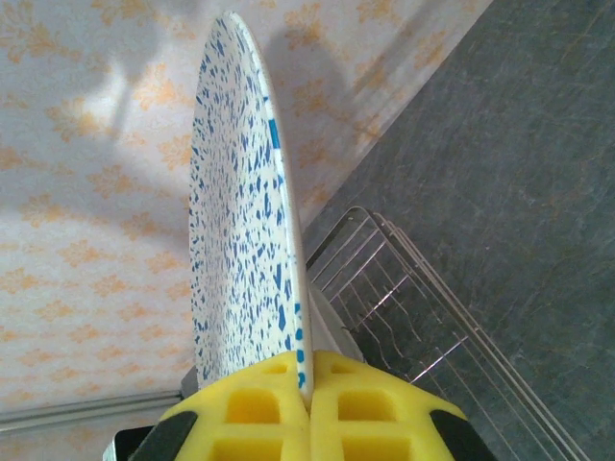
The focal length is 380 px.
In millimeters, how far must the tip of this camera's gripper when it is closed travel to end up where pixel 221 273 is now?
123

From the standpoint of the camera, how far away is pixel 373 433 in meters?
0.058

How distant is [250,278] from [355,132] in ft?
1.542

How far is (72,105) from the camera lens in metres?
0.398

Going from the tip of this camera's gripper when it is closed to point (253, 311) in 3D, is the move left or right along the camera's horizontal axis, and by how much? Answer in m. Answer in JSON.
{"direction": "left", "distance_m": 0.025}

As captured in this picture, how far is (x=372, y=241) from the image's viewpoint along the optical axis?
592mm

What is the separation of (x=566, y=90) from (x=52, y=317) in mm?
809

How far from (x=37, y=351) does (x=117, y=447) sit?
0.548 metres

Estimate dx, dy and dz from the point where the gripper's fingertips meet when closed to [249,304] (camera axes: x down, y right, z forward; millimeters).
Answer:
(-2, -27, 69)

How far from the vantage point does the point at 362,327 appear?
57.8 centimetres

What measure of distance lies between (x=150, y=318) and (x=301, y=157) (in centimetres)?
43.7

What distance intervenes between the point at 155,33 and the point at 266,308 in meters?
0.363

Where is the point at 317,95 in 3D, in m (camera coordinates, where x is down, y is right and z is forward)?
(-0.181, 0.008, 0.513)

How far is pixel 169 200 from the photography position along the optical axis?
54.2cm

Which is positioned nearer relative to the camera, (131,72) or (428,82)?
(131,72)

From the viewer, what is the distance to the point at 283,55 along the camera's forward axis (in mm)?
452

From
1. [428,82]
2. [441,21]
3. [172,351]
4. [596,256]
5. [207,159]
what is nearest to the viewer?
[207,159]

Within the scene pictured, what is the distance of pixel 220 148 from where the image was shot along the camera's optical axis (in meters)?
0.189

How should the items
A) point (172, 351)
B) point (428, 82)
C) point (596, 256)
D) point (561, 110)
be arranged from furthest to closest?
point (172, 351) > point (428, 82) > point (561, 110) > point (596, 256)

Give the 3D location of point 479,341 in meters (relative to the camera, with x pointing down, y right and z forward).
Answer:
(0.135, 0.199, 0.441)

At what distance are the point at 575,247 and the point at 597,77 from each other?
18.8 centimetres

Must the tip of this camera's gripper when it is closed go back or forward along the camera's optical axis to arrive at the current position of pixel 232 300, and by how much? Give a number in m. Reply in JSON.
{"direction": "forward", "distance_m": 0.095}

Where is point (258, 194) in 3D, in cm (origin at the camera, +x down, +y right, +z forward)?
(-1.2, -1.9, 13.7)

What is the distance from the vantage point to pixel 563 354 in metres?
0.388

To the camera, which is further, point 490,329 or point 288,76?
point 288,76

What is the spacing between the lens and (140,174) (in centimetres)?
49.3

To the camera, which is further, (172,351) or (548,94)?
(172,351)
